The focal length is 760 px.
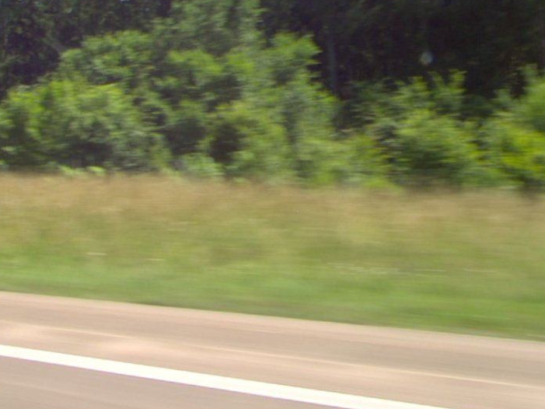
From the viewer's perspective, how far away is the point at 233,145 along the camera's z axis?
2521cm

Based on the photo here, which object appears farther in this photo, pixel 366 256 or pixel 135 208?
pixel 135 208

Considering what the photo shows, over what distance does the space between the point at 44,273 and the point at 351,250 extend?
4995mm

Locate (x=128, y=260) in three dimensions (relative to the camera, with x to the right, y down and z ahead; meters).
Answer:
(-2.54, 0.95, 13.23)

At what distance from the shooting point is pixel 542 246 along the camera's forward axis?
37.7 feet

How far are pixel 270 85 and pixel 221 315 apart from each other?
3025cm

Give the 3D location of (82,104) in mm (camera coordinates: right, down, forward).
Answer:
(-7791, -3947, 30558)

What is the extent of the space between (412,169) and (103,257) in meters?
13.0

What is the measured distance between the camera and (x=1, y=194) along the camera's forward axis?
50.0ft

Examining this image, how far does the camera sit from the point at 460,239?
12548 mm

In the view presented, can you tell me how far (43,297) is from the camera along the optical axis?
9615 mm

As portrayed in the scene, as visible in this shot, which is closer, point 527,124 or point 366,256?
point 366,256

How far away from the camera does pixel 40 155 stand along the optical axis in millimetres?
30725

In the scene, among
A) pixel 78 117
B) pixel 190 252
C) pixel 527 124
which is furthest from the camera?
pixel 78 117

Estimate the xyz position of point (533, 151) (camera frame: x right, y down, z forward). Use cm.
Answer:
(734, -151, 2353)

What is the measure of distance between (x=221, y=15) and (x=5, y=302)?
31219 millimetres

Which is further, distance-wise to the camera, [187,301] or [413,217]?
[413,217]

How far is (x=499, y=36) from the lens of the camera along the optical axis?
45.5m

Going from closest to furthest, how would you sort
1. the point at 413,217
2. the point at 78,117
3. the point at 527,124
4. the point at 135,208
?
1. the point at 413,217
2. the point at 135,208
3. the point at 527,124
4. the point at 78,117

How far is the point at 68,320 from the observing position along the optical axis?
26.3ft

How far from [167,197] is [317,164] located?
31.6ft

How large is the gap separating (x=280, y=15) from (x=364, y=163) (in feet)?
90.7

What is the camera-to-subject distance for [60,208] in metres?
15.4
